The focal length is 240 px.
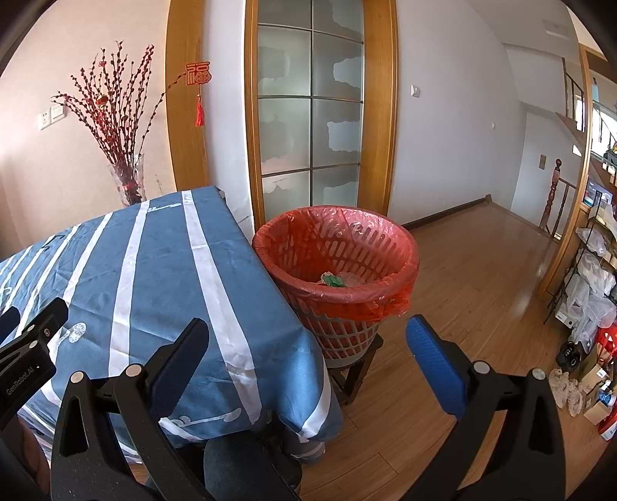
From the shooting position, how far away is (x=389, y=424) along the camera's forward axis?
0.702 m

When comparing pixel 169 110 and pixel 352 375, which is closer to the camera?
pixel 352 375

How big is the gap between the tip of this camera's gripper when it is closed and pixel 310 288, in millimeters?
169

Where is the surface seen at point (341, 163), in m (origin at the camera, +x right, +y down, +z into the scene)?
(0.254, -0.659, 1.692)

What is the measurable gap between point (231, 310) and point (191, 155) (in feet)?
2.992

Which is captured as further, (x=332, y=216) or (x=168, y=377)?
(x=332, y=216)

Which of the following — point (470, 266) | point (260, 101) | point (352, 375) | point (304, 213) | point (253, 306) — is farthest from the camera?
point (470, 266)

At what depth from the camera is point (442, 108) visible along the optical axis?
60.67 inches

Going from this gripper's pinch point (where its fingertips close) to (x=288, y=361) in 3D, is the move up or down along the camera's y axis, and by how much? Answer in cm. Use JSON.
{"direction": "down", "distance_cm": 8.5}

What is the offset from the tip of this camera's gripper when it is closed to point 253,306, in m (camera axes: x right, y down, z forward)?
(-0.061, 0.025, 0.126)

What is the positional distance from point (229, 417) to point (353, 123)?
71.71 inches

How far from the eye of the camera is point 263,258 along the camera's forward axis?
0.346 meters

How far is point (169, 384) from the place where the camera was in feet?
0.213

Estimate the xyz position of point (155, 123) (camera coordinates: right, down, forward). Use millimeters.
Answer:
(-644, -543, 749)

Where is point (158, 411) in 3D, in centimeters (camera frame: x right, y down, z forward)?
(-4.9, 5.2, 5.3)

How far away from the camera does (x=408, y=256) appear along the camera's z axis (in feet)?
1.236

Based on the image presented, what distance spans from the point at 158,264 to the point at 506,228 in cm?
327.6

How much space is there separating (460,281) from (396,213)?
0.751 m

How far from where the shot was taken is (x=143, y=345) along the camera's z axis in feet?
0.635

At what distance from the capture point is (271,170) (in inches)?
57.11

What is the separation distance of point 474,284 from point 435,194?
1009mm

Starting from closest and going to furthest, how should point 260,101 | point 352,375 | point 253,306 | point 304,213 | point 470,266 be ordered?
point 253,306 → point 304,213 → point 352,375 → point 260,101 → point 470,266

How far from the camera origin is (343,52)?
48.22 inches

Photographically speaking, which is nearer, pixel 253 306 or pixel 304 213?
pixel 253 306

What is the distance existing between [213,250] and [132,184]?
0.514 m

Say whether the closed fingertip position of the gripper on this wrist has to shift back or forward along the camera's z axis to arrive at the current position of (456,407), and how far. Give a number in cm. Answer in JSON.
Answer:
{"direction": "back", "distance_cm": 7.4}

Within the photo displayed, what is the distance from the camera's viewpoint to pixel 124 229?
42.7 centimetres
